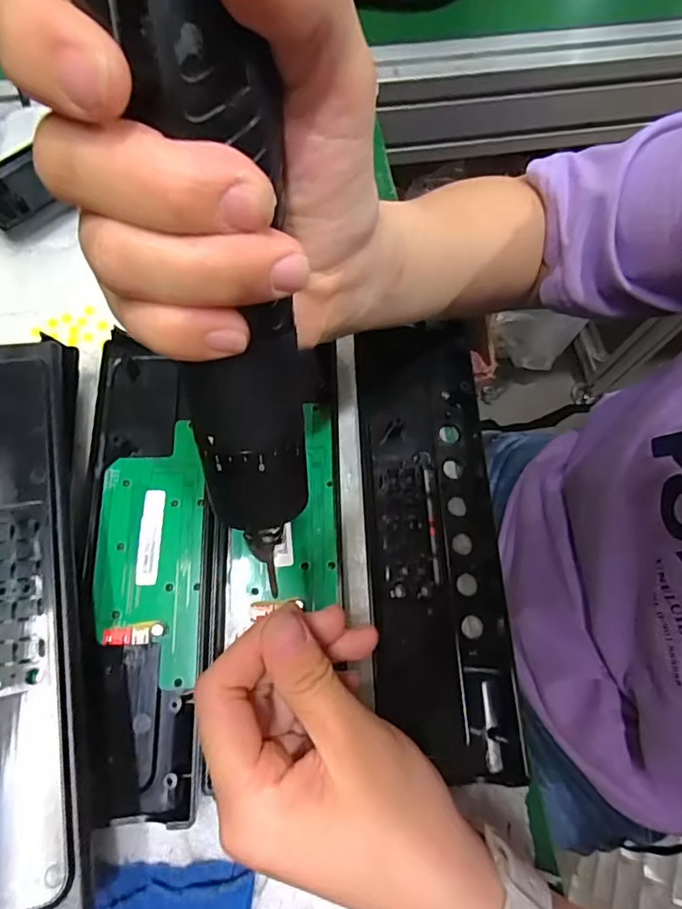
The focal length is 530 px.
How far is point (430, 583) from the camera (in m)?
0.286
